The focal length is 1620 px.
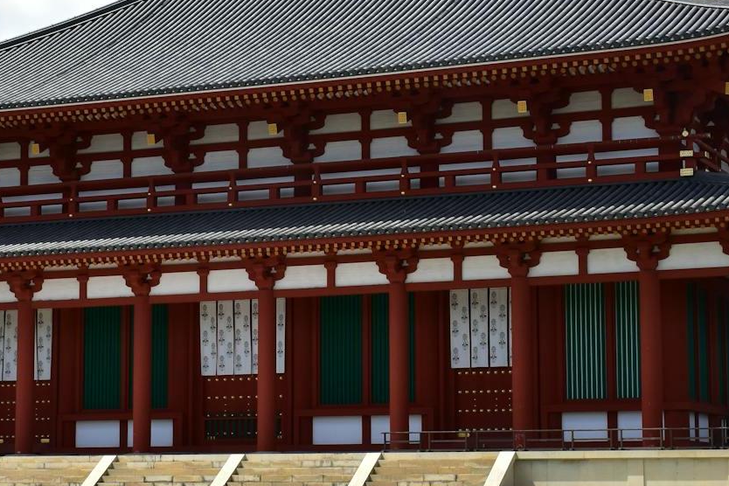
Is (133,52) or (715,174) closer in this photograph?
(715,174)

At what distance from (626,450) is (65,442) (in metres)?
14.3

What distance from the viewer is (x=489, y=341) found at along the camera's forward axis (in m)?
35.5

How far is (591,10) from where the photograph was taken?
3749cm

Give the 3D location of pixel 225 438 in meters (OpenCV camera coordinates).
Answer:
(-3.21, 4.53, 37.42)

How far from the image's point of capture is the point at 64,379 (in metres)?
38.8

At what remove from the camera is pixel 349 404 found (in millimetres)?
36321

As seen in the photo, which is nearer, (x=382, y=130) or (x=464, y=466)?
(x=464, y=466)

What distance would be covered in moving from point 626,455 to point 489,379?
17.4ft

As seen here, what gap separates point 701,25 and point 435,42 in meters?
6.41

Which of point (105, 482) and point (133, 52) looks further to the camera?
point (133, 52)

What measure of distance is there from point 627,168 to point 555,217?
4.00m

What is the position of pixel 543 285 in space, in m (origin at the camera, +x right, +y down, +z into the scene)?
(3.75, 0.89, 34.09)

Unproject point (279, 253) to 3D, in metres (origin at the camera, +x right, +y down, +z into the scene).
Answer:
(-1.84, 0.23, 34.81)

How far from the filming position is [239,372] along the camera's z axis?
123 ft

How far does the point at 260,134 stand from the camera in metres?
38.7

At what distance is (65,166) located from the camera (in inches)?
1574

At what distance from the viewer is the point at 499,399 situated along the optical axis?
35.3 meters

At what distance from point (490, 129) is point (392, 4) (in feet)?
20.4

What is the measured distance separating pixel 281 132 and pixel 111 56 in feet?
21.8

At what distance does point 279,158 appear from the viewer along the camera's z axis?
38.5m
